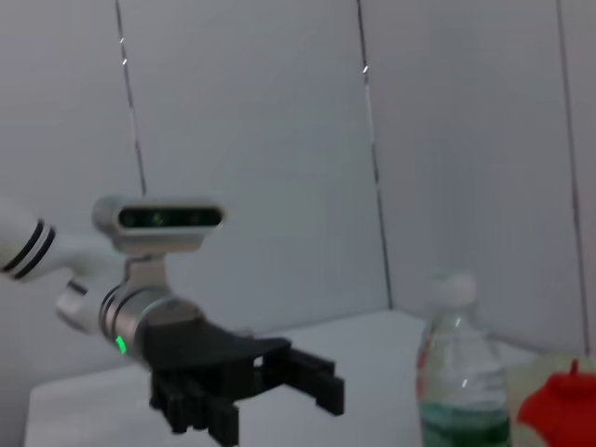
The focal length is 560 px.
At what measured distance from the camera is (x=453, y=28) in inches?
30.70

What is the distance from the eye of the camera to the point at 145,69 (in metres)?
0.853

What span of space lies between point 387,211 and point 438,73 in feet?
0.855

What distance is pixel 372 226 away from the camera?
100.0 cm

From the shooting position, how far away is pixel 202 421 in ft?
0.998

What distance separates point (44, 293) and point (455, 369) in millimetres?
663

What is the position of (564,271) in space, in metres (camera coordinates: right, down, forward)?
(0.310, 0.055, 0.678)

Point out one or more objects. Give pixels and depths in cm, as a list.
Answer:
- bottle [456, 376]: 36.0 cm

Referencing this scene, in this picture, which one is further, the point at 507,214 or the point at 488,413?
the point at 507,214

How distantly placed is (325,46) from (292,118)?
0.445ft

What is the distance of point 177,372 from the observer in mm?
325

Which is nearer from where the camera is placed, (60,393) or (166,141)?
(60,393)

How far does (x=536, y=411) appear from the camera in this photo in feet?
1.481

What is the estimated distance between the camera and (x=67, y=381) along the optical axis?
0.799 m

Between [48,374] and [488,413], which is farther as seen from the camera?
[48,374]

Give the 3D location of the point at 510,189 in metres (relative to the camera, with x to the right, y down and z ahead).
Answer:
(0.267, -0.046, 0.733)

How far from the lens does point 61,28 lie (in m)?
0.812

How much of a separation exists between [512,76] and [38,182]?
0.658 m
